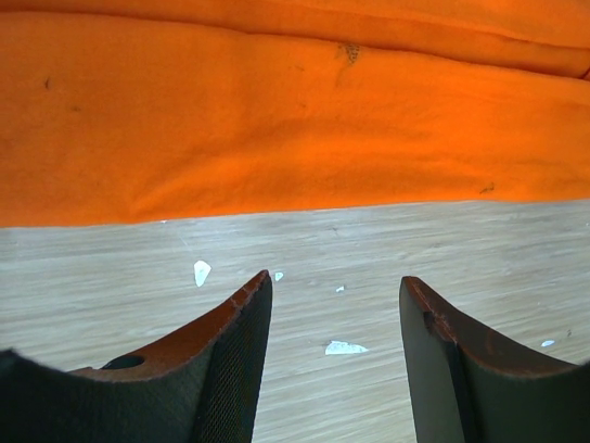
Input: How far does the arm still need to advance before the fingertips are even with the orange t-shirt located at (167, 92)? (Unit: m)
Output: 0.099
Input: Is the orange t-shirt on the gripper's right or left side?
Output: left
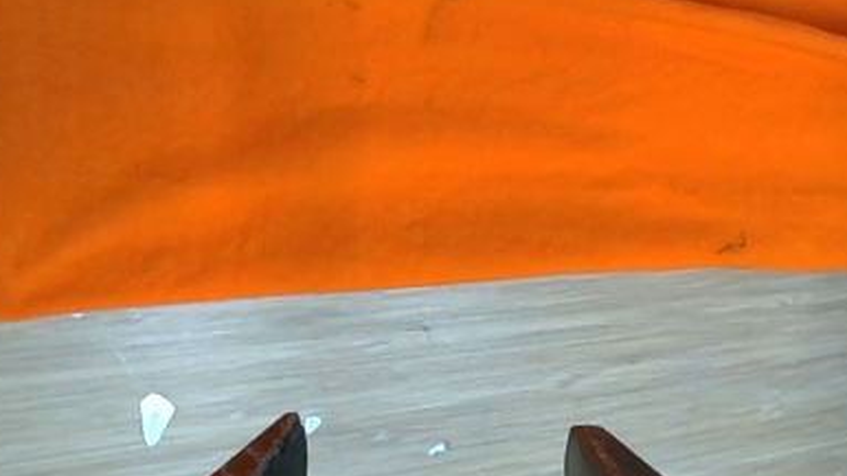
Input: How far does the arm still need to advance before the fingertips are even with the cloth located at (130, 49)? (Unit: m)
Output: 0.102
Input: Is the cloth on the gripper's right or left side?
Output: left
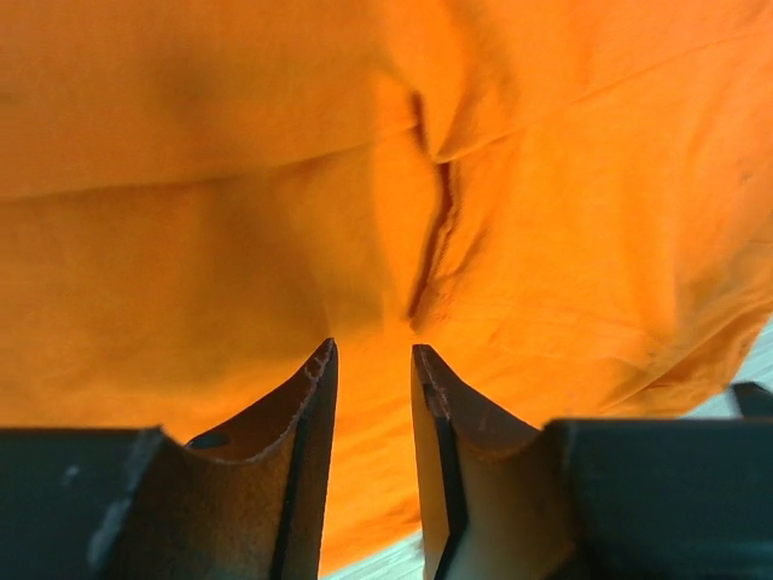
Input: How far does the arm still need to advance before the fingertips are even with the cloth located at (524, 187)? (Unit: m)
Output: 0.042
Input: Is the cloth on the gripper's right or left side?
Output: right
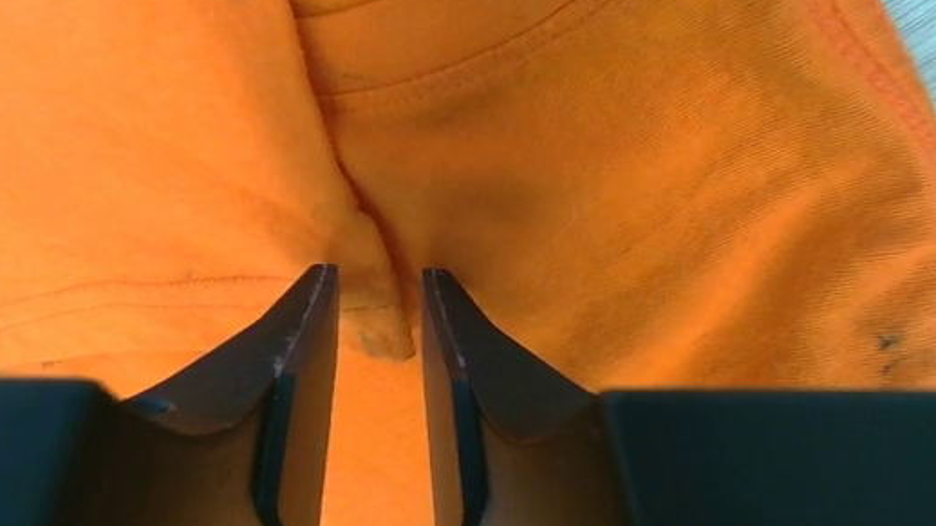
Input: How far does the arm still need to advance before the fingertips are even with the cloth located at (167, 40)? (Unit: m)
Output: 0.038
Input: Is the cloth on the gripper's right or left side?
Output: left
